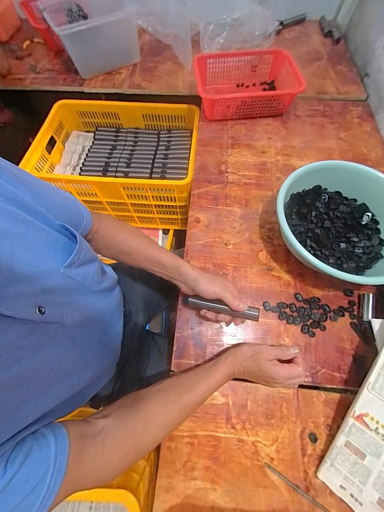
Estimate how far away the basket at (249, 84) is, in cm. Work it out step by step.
Endpoints: (197, 89), (305, 80)
Physical span ≈ 37.3 cm
Span in the image = √((305 - 197)² + (89 - 80)²) = 108 px
Focal length ≈ 190 px
Distance = focal length · physical span / span in the image = 190 · 37.3 / 108 = 65.6 cm
